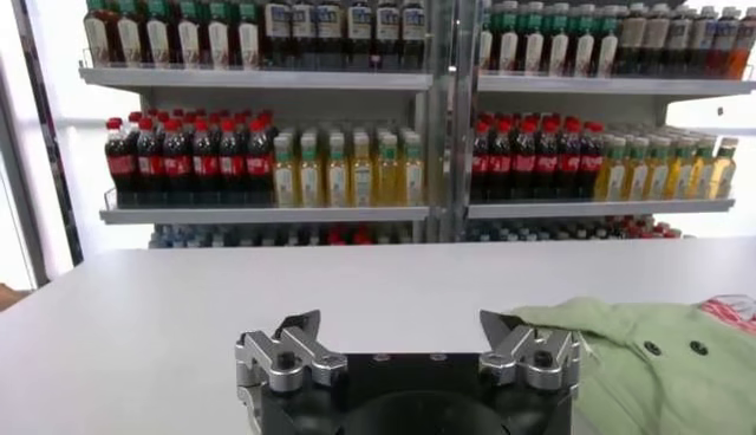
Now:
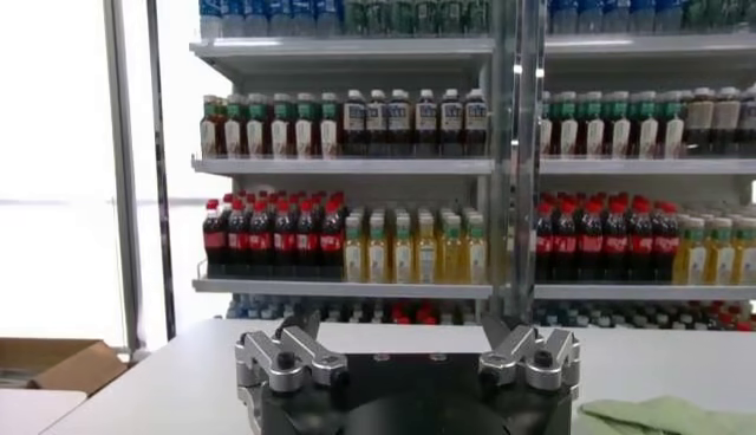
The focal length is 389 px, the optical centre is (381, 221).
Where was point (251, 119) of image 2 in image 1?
[151, 19]
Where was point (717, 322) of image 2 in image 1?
[626, 234]
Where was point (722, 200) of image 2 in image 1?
[641, 121]
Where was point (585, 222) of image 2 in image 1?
[519, 142]
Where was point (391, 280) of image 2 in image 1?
[326, 204]
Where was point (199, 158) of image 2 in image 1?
[89, 67]
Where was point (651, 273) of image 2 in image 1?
[576, 191]
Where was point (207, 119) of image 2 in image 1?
[93, 16]
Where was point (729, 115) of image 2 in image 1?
[658, 33]
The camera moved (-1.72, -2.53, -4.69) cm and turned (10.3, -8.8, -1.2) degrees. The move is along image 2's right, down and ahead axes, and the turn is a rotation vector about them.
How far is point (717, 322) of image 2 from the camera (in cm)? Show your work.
Same point in image 1: (626, 234)
Lens distortion: small
With the camera's turn undone = (626, 234) rotated by (-10.3, 8.8, 1.2) degrees = (726, 318)
Shift in x = 726 - 717 = 9 px, too small to triangulate
Depth ≈ 118.7 cm
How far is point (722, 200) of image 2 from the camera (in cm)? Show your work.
Same point in image 1: (641, 121)
Lens distortion: small
With the camera's turn undone = (641, 121) rotated by (-10.3, 8.8, 1.2) degrees = (730, 192)
Shift in x = 730 - 722 = 8 px, too small to triangulate
Depth ≈ 144.1 cm
